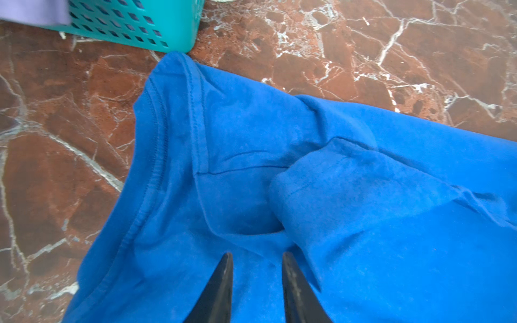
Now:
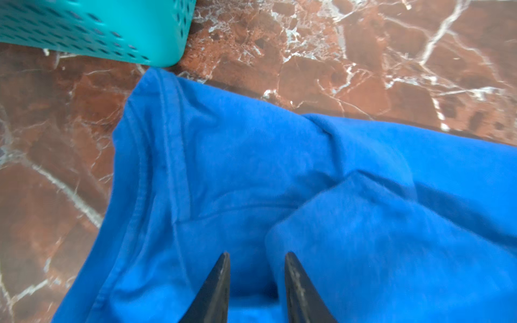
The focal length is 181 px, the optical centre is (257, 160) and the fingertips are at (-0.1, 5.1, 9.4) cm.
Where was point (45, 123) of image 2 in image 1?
[62, 98]
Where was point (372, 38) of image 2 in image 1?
[343, 44]
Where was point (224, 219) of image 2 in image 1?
[234, 175]
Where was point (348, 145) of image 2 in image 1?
[330, 117]
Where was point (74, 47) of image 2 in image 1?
[98, 31]
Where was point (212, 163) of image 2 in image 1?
[225, 130]
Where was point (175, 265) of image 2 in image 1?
[191, 217]
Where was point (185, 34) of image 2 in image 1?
[196, 29]
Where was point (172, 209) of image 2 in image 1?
[194, 162]
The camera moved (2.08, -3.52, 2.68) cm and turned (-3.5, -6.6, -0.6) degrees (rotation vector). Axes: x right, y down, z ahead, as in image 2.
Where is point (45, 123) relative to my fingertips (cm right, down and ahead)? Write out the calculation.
In image 1: (62, 98)
Lens distortion: small
With the camera's turn undone = (62, 98) rotated by (3.5, 6.6, 0.6) degrees = (99, 91)
Disparity in x = 99 - 45 = 54 px
Pixels from centre = 99 - 257 = -158 px
Depth = (focal length * move right - pixels from centre * move ahead) / disparity = (181 * 2.08 - (-158) * 2.68) / 54 = (376.48 - (-423.44)) / 54 = 799.92 / 54 = 14.8 cm
Right of the camera ~ -17.4 cm
Down from the camera ~ -2.8 cm
From the fingertips = (right, down, depth) - fingertips = (-17.4, -2.8, 14.8) - (-0.1, 5.1, 9.4) = (-17.3, -7.9, 5.4) cm
Between the fingers? no
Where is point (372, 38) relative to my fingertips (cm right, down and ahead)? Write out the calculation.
In image 1: (343, 44)
Lens distortion: small, but non-square pixels can throw off triangulation
Depth by eye ~ 16.1 cm
Right of the camera ~ 10.3 cm
Down from the camera ~ -10.2 cm
From the fingertips = (right, down, depth) - fingertips = (10.3, -10.2, 16.1) - (-0.1, 5.1, 9.4) = (10.4, -15.3, 6.7) cm
Between the fingers? no
